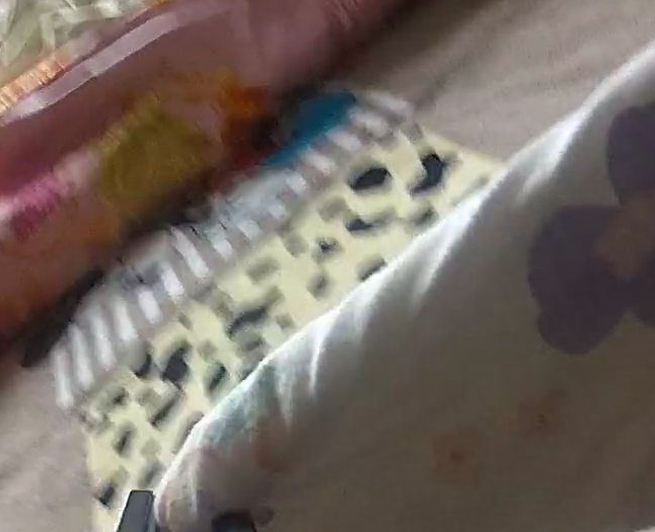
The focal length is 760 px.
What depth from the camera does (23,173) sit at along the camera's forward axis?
0.68 metres

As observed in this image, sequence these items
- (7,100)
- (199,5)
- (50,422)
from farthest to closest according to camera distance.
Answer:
(7,100) → (199,5) → (50,422)

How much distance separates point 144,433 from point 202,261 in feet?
0.49

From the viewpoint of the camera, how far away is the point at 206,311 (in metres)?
0.49

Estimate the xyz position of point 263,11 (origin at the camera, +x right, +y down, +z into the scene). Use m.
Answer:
(-0.047, -0.212, 0.607)

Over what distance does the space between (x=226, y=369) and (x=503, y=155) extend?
19.7 cm

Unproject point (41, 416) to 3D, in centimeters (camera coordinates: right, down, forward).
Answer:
(-21.3, 11.2, 53.0)

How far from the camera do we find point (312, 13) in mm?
610

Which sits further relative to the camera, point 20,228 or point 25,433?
point 20,228

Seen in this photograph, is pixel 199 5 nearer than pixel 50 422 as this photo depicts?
No

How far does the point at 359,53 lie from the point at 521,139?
261 mm

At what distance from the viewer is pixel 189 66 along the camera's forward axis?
620mm

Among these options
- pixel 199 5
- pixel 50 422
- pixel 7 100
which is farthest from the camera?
pixel 7 100

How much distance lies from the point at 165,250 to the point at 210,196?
0.202 ft

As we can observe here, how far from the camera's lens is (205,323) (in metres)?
0.48

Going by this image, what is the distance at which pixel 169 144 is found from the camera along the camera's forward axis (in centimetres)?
62.9

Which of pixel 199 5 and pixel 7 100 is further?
pixel 7 100

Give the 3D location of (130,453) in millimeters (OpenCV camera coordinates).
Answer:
(-114, 110, 424)

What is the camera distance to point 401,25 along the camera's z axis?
624mm

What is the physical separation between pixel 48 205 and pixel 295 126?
0.23m

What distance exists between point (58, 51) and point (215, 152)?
0.21m

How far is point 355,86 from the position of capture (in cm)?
59.8

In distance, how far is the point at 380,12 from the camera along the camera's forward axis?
0.62 m
